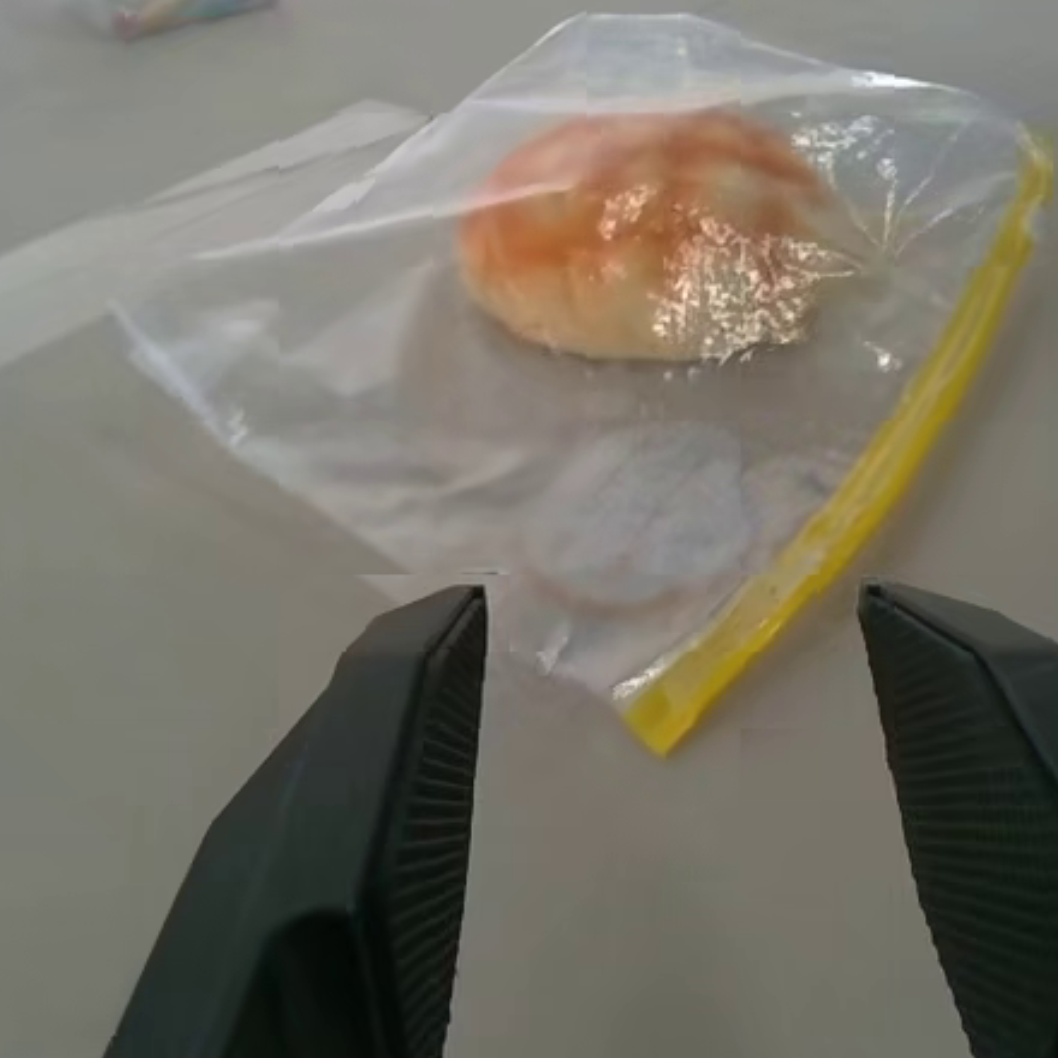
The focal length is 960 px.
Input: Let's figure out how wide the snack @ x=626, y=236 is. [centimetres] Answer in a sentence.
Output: The estimated width of the snack @ x=626, y=236 is 9.5 centimeters.
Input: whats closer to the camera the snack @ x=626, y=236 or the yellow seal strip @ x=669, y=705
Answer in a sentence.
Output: Looking at the snack @ x=626, y=236 and the yellow seal strip @ x=669, y=705, what sits nearer the lens is the yellow seal strip.
